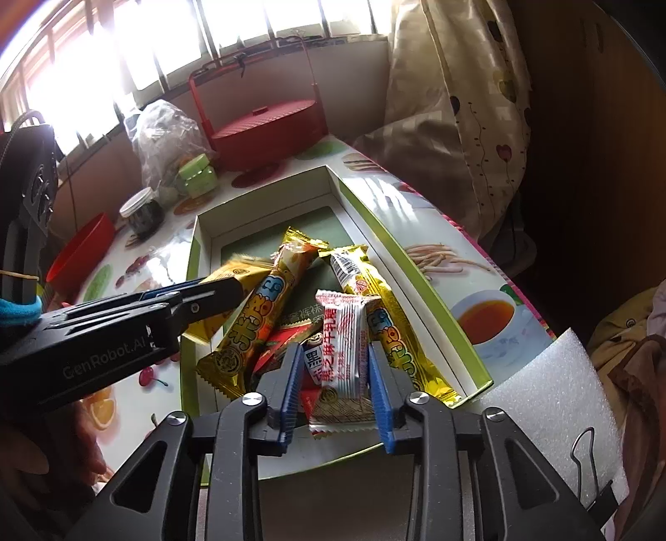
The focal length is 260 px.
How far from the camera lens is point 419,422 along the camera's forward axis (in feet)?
0.231

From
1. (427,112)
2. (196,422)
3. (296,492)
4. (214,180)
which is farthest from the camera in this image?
(427,112)

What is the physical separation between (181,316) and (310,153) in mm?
362

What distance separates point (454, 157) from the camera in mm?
451

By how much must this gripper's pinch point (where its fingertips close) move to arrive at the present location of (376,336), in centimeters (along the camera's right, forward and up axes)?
(2.2, 0.1, 0.9)

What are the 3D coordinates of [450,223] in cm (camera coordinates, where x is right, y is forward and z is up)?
(10.4, 20.5, 5.3)

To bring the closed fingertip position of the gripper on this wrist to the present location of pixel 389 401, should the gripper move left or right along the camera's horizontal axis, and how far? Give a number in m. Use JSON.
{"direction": "right", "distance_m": 0.018}

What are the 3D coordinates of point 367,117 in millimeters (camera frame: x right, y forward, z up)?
(94, 579, 445)

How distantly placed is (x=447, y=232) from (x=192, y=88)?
50.3 cm

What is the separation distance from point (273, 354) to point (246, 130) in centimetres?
36.7

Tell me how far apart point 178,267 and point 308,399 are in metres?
0.221

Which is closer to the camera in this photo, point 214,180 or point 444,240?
point 444,240

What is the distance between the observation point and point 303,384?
0.400ft

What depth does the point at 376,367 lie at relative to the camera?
0.319 feet

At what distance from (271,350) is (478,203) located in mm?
490

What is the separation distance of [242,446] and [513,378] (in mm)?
131

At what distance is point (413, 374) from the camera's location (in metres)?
0.117

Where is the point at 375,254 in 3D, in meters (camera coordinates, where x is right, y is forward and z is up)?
(0.033, 0.195, 0.022)

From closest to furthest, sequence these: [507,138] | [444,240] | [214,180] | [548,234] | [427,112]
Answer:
[444,240] → [214,180] → [507,138] → [427,112] → [548,234]

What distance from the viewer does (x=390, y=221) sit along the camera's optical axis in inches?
8.60

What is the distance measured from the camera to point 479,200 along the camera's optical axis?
1.442ft

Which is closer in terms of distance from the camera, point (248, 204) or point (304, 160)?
point (248, 204)

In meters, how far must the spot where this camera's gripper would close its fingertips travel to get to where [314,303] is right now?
0.054

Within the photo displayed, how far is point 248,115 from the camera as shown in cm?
41.7

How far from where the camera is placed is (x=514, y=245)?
0.532 meters

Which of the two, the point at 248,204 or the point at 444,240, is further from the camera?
the point at 248,204

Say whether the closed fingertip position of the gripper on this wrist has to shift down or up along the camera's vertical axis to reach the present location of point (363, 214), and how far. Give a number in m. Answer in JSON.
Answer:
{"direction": "up", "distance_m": 0.089}
